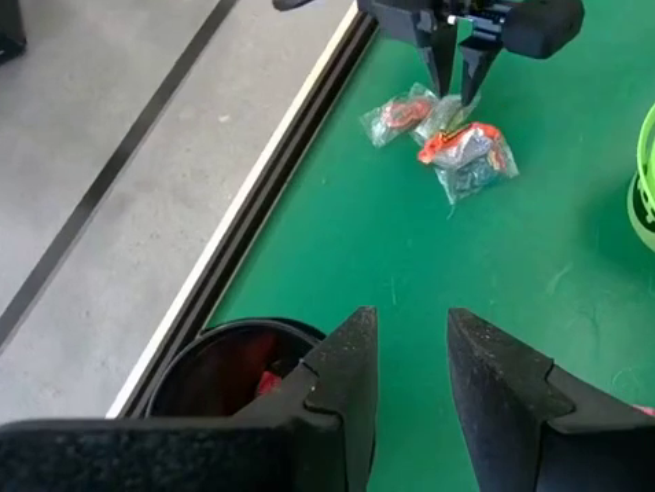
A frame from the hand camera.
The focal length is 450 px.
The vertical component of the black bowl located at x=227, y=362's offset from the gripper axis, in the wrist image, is 14.5 centimetres down.
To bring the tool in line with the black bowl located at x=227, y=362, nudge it left.
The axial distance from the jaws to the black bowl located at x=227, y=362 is 19.8 centimetres.
